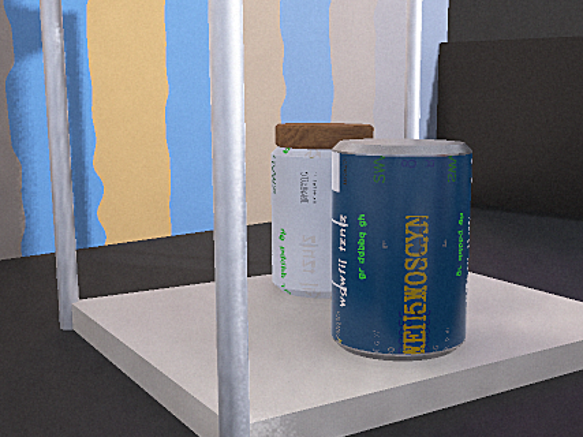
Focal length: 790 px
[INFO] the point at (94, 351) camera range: 48.3 cm
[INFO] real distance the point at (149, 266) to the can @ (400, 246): 37.8 cm
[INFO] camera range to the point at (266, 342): 43.8 cm
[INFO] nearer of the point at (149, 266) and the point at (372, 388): the point at (372, 388)
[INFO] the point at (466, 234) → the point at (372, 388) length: 9.8 cm
